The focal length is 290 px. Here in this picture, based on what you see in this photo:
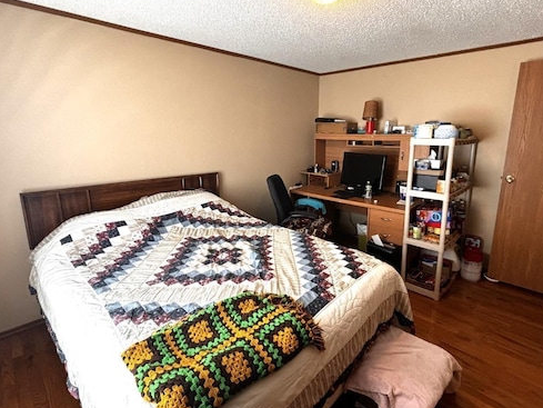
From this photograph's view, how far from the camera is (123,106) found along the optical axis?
2317 mm

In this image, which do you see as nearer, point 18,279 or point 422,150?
point 18,279

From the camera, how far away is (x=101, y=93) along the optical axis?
221cm

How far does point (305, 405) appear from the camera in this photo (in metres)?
1.13

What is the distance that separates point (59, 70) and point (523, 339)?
3.67m

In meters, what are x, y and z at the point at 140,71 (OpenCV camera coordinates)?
(-1.03, -1.06, 2.34)

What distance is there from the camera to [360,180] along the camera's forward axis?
128 inches

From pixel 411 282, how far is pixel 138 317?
223 centimetres

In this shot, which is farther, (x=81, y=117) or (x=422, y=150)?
(x=422, y=150)

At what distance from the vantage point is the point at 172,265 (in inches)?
69.5

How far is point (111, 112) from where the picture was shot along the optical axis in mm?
2272

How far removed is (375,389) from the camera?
51.2 inches

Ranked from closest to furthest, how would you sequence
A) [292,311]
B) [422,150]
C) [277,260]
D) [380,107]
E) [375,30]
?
1. [292,311]
2. [277,260]
3. [375,30]
4. [422,150]
5. [380,107]

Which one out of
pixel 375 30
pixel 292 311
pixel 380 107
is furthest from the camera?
pixel 380 107

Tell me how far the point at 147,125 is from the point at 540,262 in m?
3.49

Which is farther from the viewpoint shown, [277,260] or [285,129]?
[285,129]

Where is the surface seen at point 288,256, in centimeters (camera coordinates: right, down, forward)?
(11, 32, 183)

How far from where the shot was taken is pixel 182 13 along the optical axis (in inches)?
75.8

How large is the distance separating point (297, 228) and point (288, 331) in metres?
1.72

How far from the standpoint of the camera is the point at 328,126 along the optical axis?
3.52 meters

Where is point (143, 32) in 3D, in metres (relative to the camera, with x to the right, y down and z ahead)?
(-0.99, -1.35, 2.30)

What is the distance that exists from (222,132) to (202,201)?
81cm

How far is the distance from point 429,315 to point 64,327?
2.33m
